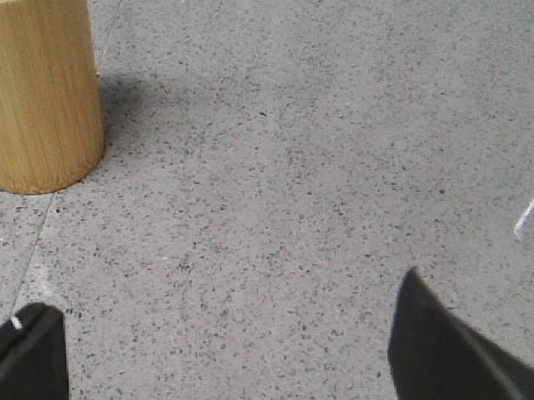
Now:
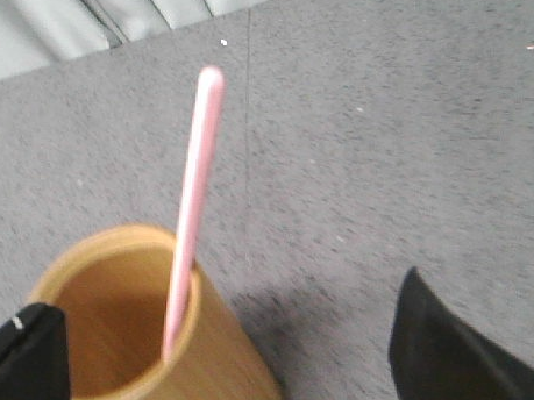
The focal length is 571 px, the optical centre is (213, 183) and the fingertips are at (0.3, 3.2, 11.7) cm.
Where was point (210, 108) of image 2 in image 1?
out of view
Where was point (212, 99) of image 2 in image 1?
out of view
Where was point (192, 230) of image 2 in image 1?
out of view
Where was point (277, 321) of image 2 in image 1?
[116, 95]
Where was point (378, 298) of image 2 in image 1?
[204, 97]
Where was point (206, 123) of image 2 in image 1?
out of view
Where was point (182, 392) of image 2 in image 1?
[40, 31]
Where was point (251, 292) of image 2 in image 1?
[101, 74]
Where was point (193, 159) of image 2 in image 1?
out of view
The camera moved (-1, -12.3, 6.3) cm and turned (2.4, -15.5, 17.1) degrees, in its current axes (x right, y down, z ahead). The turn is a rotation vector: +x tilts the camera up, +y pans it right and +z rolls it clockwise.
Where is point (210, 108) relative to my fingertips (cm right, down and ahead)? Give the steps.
Match in image 1: out of view, so can't triangulate
Depth ~ 17.5 cm
Right of the camera = (x - centre x) * depth / focal length = (210 - 213) * 17.5 / 571 = -0.1 cm
Down from the camera = (y - centre y) * depth / focal length = (108 - 183) * 17.5 / 571 = -2.3 cm
From the fingertips = (right, down, depth) - fingertips = (-0.1, -2.3, 17.5) - (0.3, 3.2, 11.7) = (-0.4, -5.5, 5.8) cm
Between the fingers? no
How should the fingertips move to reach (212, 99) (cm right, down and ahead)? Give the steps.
Match in image 1: out of view, so can't triangulate
Depth ~ 17.3 cm
Right of the camera = (x - centre x) * depth / focal length = (212 - 213) * 17.3 / 571 = 0.0 cm
Down from the camera = (y - centre y) * depth / focal length = (99 - 183) * 17.3 / 571 = -2.5 cm
From the fingertips = (right, down, depth) - fingertips = (0.0, -2.5, 17.3) - (0.3, 3.2, 11.7) = (-0.3, -5.7, 5.6) cm
Between the fingers? no
